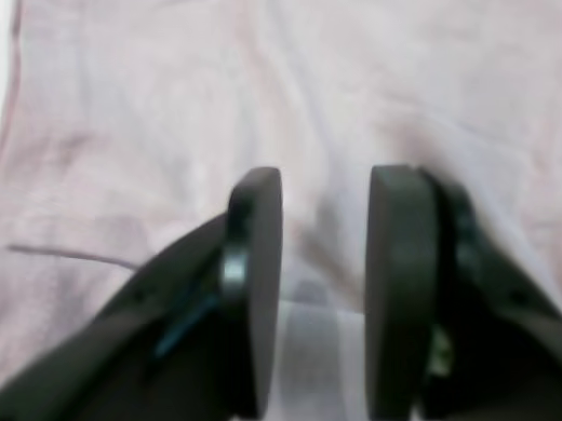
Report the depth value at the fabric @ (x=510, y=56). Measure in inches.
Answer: Around 8.9 inches.
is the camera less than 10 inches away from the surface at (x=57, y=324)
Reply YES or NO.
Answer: YES
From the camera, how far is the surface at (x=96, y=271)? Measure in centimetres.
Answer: Somewhere near 18.1 centimetres.
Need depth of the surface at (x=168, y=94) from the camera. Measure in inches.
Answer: The surface at (x=168, y=94) sits about 7.4 inches away.
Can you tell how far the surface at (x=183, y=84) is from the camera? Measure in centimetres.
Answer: Somewhere near 18.8 centimetres.
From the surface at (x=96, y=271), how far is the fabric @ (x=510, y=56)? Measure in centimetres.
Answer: It's about 17.1 centimetres.
